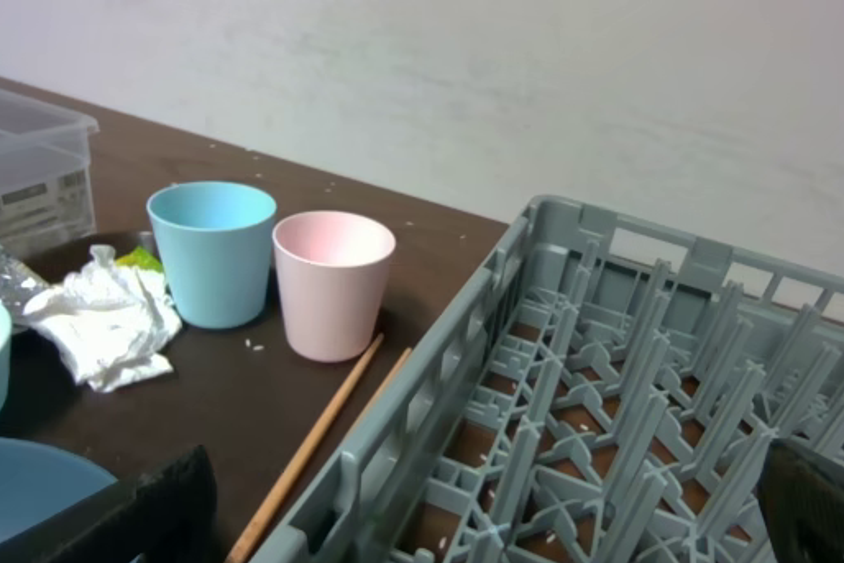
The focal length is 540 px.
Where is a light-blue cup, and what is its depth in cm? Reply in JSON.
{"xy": [211, 215], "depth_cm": 37.1}
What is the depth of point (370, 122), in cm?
62.4
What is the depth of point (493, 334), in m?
0.390
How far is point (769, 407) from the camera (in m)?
0.388
